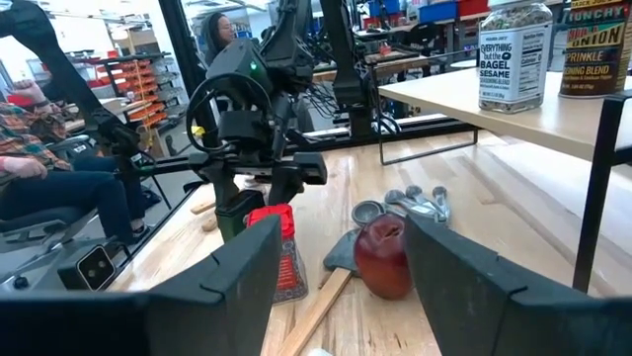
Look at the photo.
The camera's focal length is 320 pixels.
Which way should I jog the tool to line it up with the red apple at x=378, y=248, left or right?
right

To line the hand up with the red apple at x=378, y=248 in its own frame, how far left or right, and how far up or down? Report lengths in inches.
1.7 in to the right / 3.9 in down

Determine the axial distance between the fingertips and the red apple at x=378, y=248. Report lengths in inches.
5.6 in

